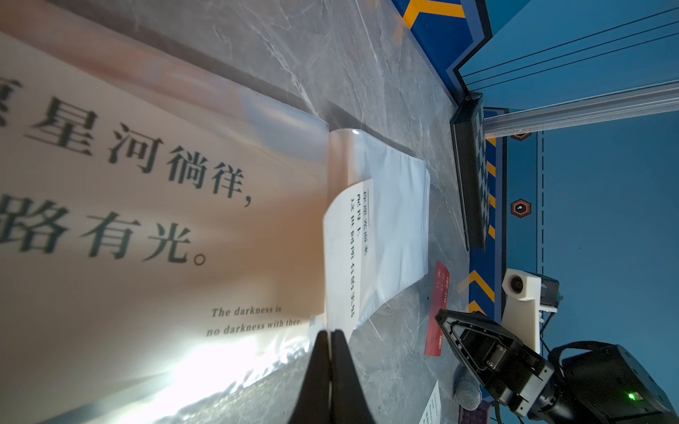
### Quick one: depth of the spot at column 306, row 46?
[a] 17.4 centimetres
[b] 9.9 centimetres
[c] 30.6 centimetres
[a]

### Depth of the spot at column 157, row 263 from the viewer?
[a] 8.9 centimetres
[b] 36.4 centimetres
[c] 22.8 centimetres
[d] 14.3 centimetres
[a]

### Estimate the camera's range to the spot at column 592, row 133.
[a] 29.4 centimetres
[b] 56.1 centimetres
[b]

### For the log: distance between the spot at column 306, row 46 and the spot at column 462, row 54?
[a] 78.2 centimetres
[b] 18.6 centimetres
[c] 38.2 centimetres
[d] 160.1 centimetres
[c]

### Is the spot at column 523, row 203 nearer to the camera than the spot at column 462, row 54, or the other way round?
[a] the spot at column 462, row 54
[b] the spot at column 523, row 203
[a]

